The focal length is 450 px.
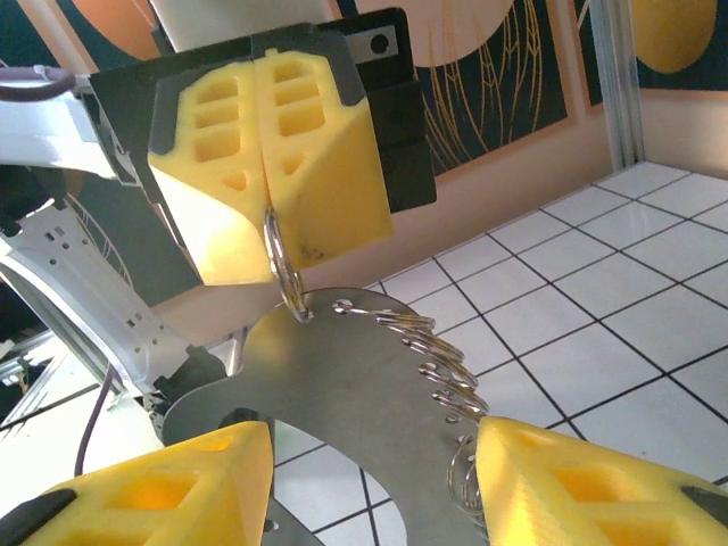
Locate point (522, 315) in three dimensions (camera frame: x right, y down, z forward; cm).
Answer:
(19.8, 4.7, 55.8)

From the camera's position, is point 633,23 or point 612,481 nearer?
point 612,481

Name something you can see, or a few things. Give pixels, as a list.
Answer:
- keyring (284,272)

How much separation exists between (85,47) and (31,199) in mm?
346

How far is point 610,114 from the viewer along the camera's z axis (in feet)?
2.56

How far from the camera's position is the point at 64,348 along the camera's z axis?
112.7 cm

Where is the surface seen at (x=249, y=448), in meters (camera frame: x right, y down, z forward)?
(-0.020, 0.031, 0.080)

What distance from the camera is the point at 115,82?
0.443 feet

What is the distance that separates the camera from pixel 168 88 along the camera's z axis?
118 mm

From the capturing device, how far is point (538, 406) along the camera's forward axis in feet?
1.43

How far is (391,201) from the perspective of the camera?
0.17 meters

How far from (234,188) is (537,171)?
2.649 feet

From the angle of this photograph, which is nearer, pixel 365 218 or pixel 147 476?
pixel 147 476

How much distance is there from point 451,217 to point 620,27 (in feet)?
1.30

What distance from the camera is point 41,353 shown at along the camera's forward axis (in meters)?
1.13

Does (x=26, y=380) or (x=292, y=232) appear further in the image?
(x=26, y=380)

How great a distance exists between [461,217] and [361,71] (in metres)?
0.69

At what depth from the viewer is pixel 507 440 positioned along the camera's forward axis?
0.08m
